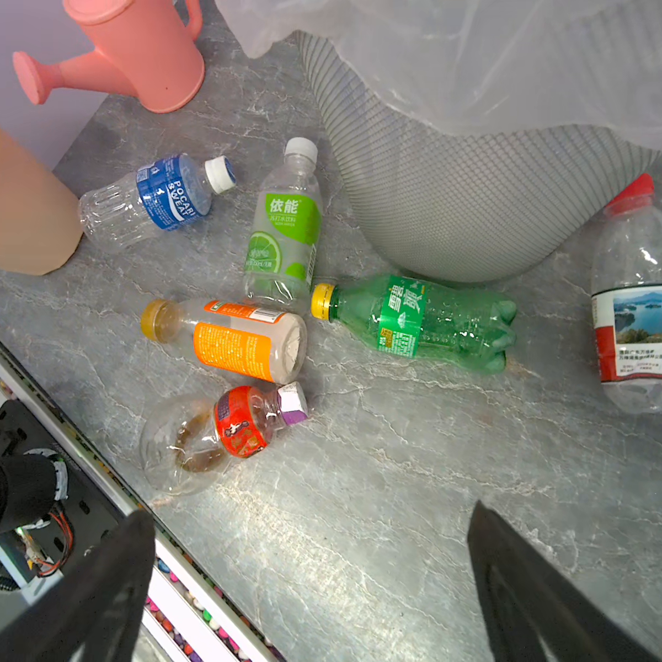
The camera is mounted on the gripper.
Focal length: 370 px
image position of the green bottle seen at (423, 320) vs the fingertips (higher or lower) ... higher
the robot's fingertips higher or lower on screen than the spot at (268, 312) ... lower
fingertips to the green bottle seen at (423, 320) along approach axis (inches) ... 7.6
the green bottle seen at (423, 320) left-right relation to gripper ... right
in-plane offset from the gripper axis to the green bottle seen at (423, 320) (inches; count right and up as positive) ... 3.4, -1.5
